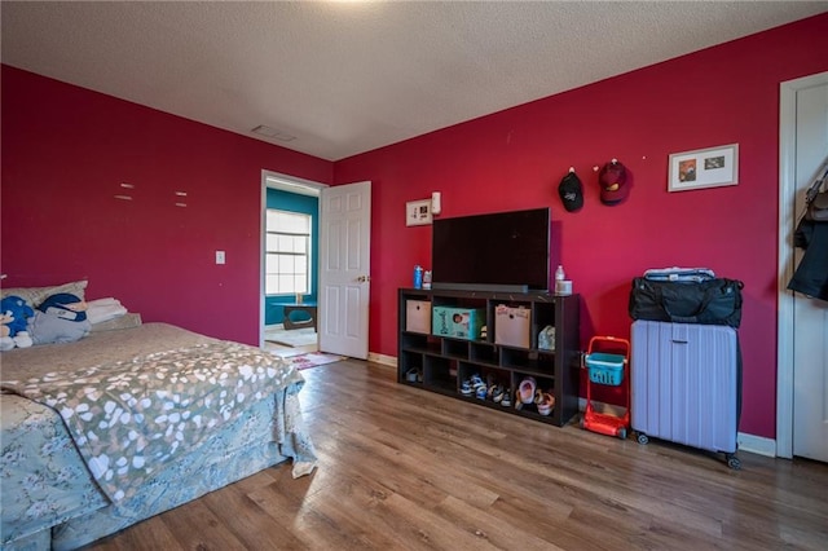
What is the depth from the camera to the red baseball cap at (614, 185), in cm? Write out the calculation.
Opposite edges: (614, 159), (614, 205)
Actual size across the view ≈ 33.1 cm
Size in the image = 205 - 159 = 46 px
Focal length ≈ 370 px
Depth = focal length · actual size / size in the image = 370 · 33.1 / 46 = 266.2 cm
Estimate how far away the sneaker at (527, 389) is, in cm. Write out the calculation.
Opposite edges: (526, 377), (526, 404)
Actual size across the view ≈ 19.9 cm
Size in the image = 404 - 377 = 27 px
Depth = focal length · actual size / size in the image = 370 · 19.9 / 27 = 272.7 cm
